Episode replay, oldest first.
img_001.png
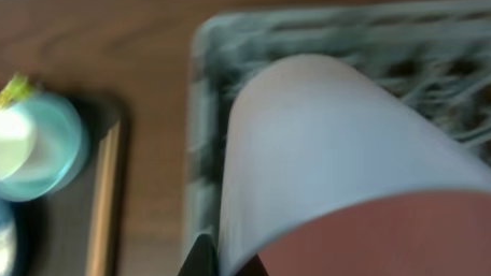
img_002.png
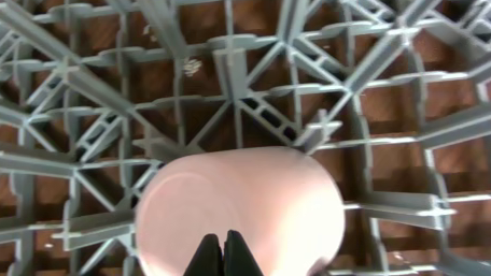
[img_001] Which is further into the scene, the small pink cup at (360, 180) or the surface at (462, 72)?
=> The surface at (462, 72).
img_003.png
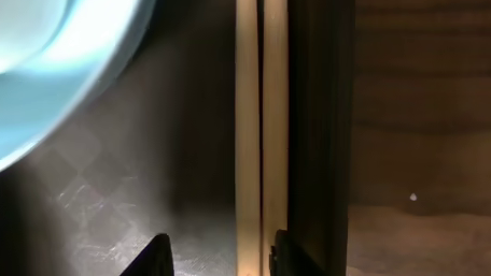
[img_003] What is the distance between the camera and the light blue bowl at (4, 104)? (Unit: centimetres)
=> Roughly 9.7 cm.
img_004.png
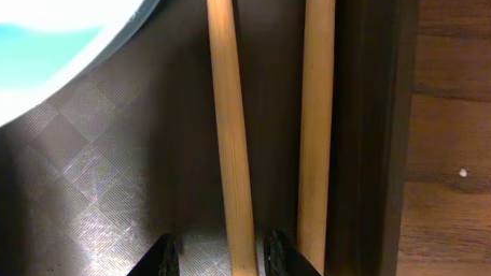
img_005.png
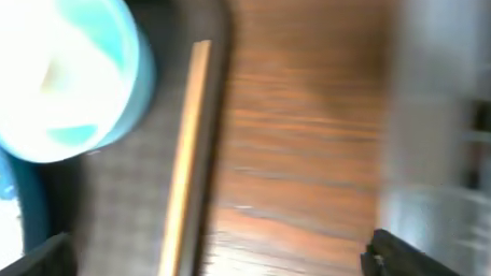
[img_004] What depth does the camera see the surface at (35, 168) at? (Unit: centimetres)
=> Roughly 9.5 cm.
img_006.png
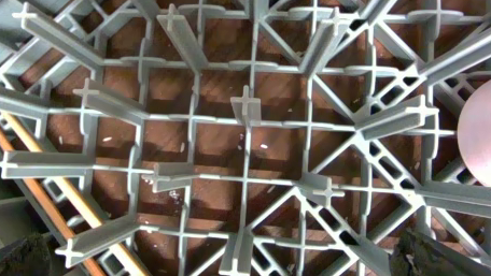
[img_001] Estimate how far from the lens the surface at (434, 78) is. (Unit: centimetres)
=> Roughly 39.6 cm.
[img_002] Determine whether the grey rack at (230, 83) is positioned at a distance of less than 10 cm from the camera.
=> No.
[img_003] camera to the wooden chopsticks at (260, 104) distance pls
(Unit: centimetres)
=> Roughly 10.6 cm.
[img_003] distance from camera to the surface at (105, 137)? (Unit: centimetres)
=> Roughly 10.7 cm.
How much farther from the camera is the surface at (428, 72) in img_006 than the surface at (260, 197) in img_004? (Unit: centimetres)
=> 12.3 cm.
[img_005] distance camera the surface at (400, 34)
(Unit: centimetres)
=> Roughly 21.4 cm.
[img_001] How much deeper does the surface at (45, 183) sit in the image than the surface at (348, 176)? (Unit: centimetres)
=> Roughly 30.2 cm.
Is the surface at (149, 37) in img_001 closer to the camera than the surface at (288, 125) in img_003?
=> No.
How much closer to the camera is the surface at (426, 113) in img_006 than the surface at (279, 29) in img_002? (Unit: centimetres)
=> 7.1 cm.
